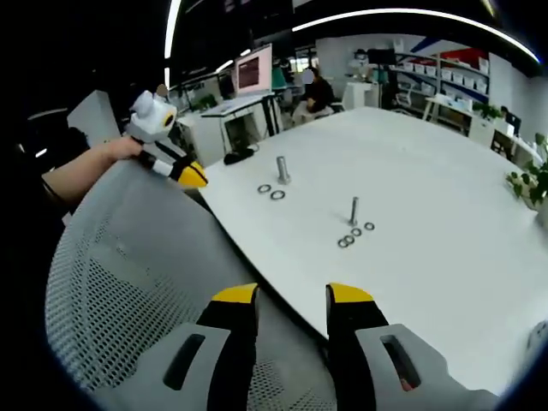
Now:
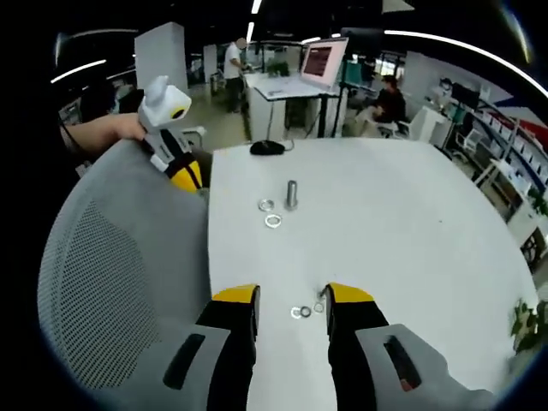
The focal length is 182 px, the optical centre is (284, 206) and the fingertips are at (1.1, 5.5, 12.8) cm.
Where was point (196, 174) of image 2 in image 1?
[200, 171]
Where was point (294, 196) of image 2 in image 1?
[286, 171]
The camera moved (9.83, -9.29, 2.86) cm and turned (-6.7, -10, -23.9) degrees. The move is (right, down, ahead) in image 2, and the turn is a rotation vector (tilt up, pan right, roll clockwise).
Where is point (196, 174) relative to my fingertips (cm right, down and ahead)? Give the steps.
In image 1: (200, 171)
Lens distortion: small
Without the rotation = (200, 171) rotated by (6.7, 10, 23.9) degrees = (258, 127)
Shift in x = 258 − 196 = 62 px
Pixels from centre = 258 − 284 = -26 px
Depth = (focal length × move right − pixels from centre × move ahead) ÷ shift = (182 × 9.83 − (-26) × 2.86) ÷ 62 = (1789.06 − (-74.36)) ÷ 62 = 1863.42 ÷ 62 = 30.1 cm
Right of the camera ≈ -16.0 cm
Down from the camera ≈ -5.8 cm
From the fingertips = (right, down, depth) − fingertips = (-16.0, -5.8, 30.1) − (1.1, 5.5, 12.8) = (-17.1, -11.3, 17.3) cm
Between the fingers? no
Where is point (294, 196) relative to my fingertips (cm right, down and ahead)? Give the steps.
In image 1: (286, 171)
Lens distortion: small
Without the rotation = (286, 171) rotated by (6.7, 10, 23.9) degrees = (337, 159)
Shift in x = 337 − 294 = 43 px
Pixels from centre = 337 − 284 = 53 px
Depth = (focal length × move right − pixels from centre × move ahead) ÷ shift = (182 × 9.83 − 53 × 2.86) ÷ 43 = (1789.06 − 151.58) ÷ 43 = 1637.48 ÷ 43 = 38.1 cm
Right of the camera ≈ 2.3 cm
Down from the camera ≈ -2.0 cm
From the fingertips = (right, down, depth) − fingertips = (2.3, -2.0, 38.1) − (1.1, 5.5, 12.8) = (1.2, -7.5, 25.3) cm
Between the fingers? no
